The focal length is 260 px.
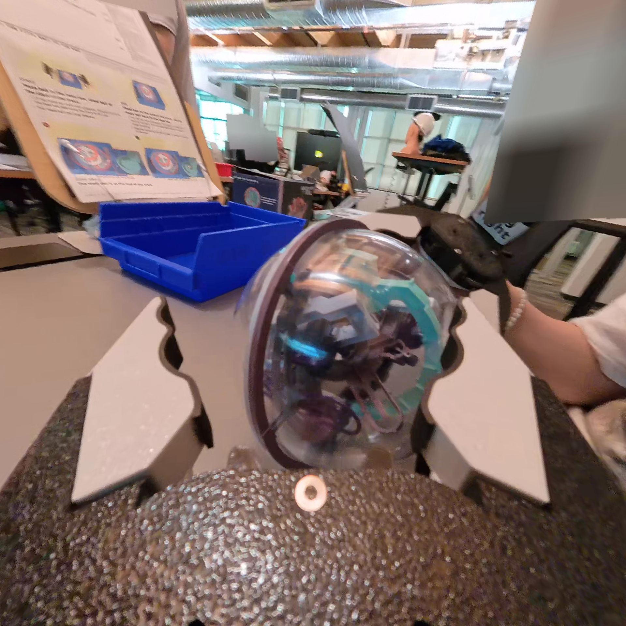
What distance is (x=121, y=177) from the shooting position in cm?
44.2

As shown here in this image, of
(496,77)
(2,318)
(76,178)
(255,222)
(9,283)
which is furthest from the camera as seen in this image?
(496,77)

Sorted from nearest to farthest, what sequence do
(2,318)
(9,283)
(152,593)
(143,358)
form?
(152,593) < (143,358) < (2,318) < (9,283)

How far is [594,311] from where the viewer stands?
3046 mm

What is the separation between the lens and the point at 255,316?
0.122 m

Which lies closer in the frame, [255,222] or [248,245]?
[248,245]

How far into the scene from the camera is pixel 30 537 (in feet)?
0.156

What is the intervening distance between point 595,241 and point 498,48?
3.285m

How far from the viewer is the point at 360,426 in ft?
0.465

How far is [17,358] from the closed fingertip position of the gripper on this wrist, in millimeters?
293

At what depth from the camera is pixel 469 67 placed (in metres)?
4.378

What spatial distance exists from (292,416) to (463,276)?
179 millimetres

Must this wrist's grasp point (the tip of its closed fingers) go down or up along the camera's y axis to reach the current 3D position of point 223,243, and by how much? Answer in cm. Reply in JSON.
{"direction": "up", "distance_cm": 8.2}

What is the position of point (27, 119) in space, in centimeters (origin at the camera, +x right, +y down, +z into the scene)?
(-38.9, -26.3, 35.8)

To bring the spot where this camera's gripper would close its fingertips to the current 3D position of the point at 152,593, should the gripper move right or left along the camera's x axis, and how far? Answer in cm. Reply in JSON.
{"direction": "left", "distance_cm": 2.4}

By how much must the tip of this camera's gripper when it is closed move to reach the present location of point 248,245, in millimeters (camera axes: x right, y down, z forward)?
(-104, -93, 269)

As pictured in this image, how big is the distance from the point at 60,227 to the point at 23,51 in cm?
167.7

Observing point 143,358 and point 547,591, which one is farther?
point 143,358

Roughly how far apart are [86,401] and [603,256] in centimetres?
474.0

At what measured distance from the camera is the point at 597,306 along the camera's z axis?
315.5cm

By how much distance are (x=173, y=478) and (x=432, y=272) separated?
152 millimetres

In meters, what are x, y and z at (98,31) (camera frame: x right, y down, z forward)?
(-0.367, -0.482, 0.449)

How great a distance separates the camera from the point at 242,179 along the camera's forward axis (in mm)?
712

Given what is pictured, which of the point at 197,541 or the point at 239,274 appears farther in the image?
the point at 239,274

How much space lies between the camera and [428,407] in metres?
0.071

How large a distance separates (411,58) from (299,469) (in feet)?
21.880

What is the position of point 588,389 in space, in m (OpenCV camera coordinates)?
(0.320, 0.089, 0.305)
